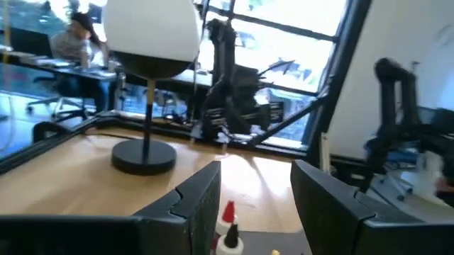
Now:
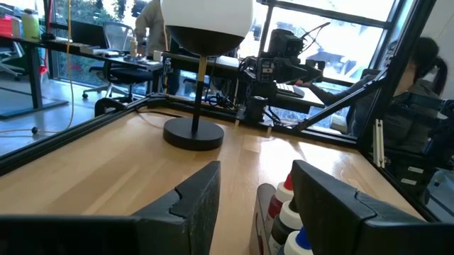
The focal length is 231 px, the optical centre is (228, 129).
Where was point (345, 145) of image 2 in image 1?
[296, 158]
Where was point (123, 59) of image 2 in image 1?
[73, 71]
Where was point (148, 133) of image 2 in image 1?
[96, 158]
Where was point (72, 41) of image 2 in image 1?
[10, 49]
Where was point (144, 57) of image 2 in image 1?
[98, 68]
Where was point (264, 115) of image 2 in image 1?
[219, 131]
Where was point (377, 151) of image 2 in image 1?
[323, 162]
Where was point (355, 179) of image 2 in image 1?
hidden
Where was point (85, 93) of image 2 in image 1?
[30, 105]
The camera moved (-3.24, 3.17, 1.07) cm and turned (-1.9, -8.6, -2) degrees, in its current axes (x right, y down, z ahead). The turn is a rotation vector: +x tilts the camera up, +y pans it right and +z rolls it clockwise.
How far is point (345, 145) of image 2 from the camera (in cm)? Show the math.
Same point in image 1: (296, 158)
Lens distortion: small
Corrected for the turn = (296, 158) rotated by (1.9, 8.6, 2) degrees = (334, 155)
Parallax in x = 334 - 345 = -11 px
Pixels from centre = 334 - 228 = 106 px
Depth = (focal length · move right - pixels from centre · move ahead) / parallax = (231 · (-3.24) - 106 · 1.07) / (-11) = (-748.44 - 113.42) / (-11) = -861.86 / (-11) = 78.4 cm
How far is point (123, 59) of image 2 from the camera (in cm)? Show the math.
Same point in image 1: (73, 71)
Lens distortion: small
Corrected for the turn = (73, 71) rotated by (1.9, 8.6, 2) degrees = (120, 63)
Parallax in y = 63 - 59 = 4 px, too small to triangulate
Depth ≈ 198.3 cm
